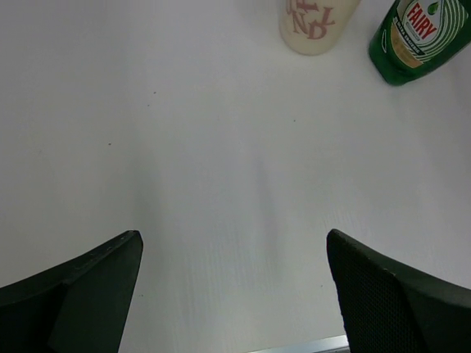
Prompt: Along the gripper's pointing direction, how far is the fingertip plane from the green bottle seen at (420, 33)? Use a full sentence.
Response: Measured along the approach axis, the fingertips are short of the green bottle seen at (420, 33) by 10.3 inches.

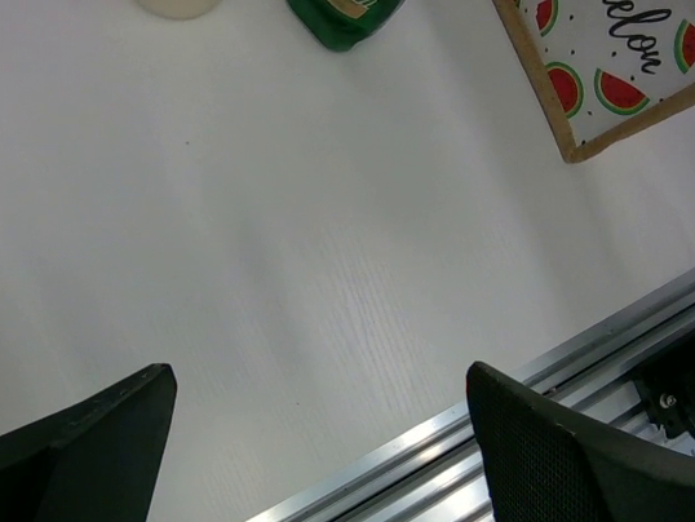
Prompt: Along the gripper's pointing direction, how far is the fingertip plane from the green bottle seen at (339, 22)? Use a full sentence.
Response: Measured along the approach axis, the fingertips are short of the green bottle seen at (339, 22) by 11.7 inches.

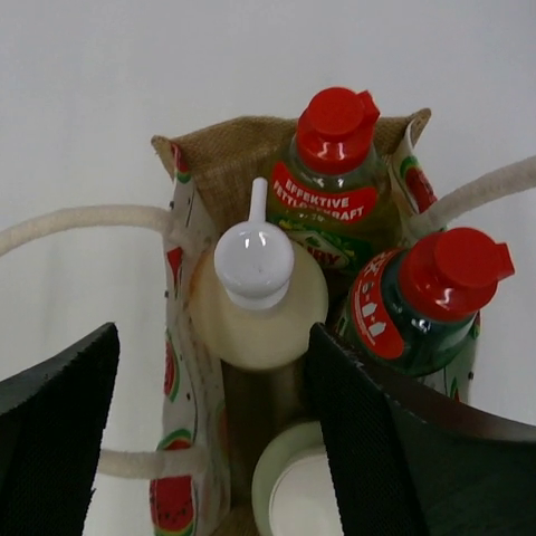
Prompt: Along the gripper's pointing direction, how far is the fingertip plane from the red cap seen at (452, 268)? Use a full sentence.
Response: Measured along the approach axis, the fingertips are short of the red cap seen at (452, 268) by 0.3 inches.

